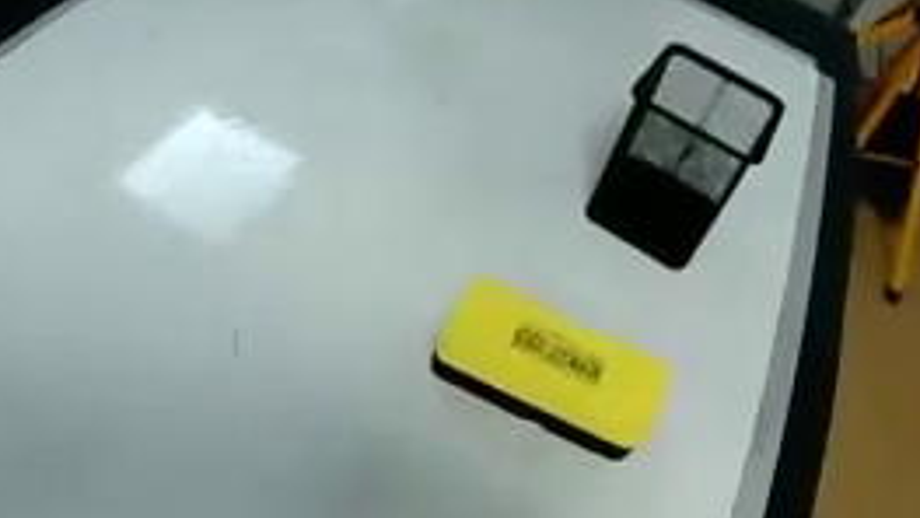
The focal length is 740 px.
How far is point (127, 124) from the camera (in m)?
0.415
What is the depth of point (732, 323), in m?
0.423
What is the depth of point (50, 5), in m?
0.472
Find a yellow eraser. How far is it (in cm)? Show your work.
Location: (508, 351)
Edges: (449, 319), (657, 420)
Apparent span = sqrt((657 - 449)^2 + (420 - 319)^2) = 231 px
True span ≈ 10.9 cm
Depth = focal length * true span / apparent span = 740 * 10.9 / 231 = 34.9 cm
